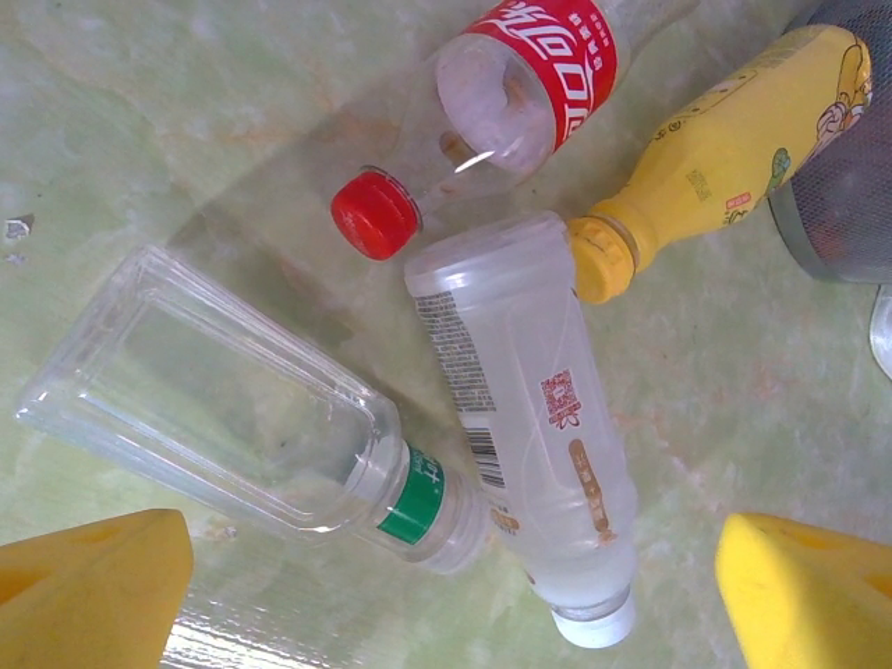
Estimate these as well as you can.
Input: As the camera sees it, are both 'the gripper isn't left of the yellow squeeze bottle @ 739,140' and 'the yellow squeeze bottle @ 739,140 isn't right of the gripper' true?
Output: no
Input: Measuring sideways from the yellow squeeze bottle @ 739,140, which edge of the frame, left or right, could a ruler reach only in the longest distance?
Output: left
Input: Sorting by position in the frame with the lowest in the image listed first, which of the frosted white-capped bottle @ 537,418 or the yellow squeeze bottle @ 739,140 comes first?
Output: the frosted white-capped bottle
